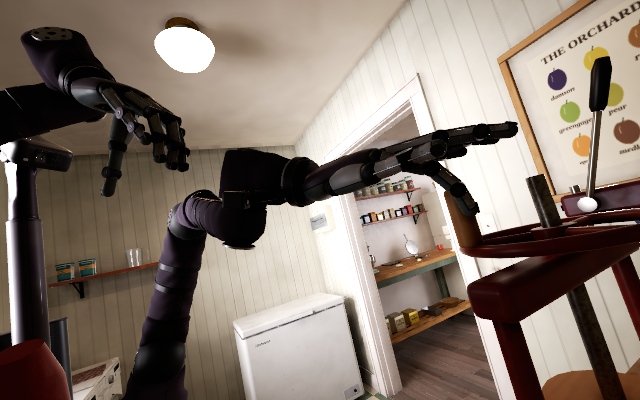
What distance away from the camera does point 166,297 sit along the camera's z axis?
63.6 centimetres

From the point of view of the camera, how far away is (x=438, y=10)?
1.372m

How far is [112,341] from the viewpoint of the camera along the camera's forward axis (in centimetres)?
216.6

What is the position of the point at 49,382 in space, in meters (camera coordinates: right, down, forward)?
(-0.129, 0.087, 0.129)

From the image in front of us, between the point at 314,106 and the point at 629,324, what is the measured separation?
89.99 inches

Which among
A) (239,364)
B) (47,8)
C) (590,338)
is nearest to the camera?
(590,338)

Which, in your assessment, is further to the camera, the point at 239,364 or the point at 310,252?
the point at 310,252

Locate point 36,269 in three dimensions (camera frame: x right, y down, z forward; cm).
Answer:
(-58.1, 14.2, 55.4)

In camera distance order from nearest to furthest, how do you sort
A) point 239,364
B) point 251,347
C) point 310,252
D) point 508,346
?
point 508,346
point 251,347
point 239,364
point 310,252

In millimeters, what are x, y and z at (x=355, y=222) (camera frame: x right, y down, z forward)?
(325, 206, 2472)

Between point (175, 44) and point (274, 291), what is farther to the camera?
point (274, 291)

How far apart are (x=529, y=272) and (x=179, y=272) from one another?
25.99 inches

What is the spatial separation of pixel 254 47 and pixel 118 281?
7.089ft

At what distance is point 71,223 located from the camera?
2.233 meters

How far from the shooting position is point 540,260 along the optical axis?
0.764 ft

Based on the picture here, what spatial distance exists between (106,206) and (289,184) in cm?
273.3

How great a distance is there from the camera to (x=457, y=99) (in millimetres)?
1347

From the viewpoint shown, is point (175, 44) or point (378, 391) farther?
point (378, 391)

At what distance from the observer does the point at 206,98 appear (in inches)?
78.15

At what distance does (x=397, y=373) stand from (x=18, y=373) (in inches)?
106.77

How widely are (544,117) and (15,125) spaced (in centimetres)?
147.0

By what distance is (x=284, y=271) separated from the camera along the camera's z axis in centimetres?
286.3

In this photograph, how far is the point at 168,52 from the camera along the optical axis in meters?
1.283
